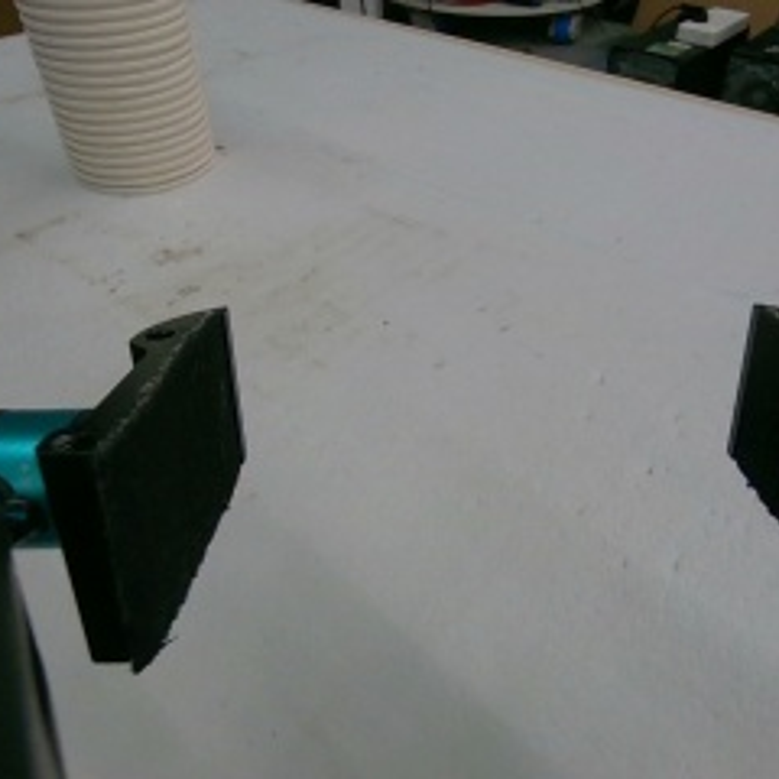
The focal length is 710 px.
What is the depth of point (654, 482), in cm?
20.7
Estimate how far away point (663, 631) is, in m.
0.172
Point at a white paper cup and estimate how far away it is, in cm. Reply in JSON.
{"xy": [108, 43], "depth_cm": 30.5}
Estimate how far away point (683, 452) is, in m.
0.216
